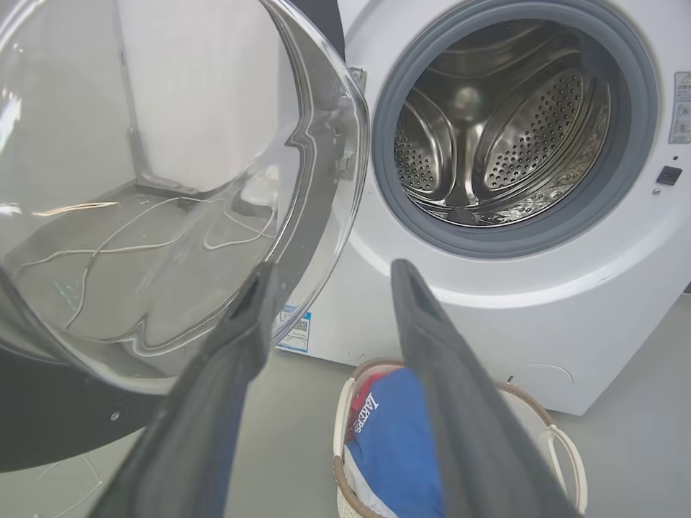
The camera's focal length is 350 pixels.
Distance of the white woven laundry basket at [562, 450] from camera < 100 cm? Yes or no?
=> yes
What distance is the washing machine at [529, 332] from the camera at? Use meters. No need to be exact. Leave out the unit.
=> 0.58
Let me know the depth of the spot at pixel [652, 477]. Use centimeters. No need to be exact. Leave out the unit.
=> 61
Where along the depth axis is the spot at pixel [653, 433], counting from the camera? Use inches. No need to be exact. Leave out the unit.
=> 27
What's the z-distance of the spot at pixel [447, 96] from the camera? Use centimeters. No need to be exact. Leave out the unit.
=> 77
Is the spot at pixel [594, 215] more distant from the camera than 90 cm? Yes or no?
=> no
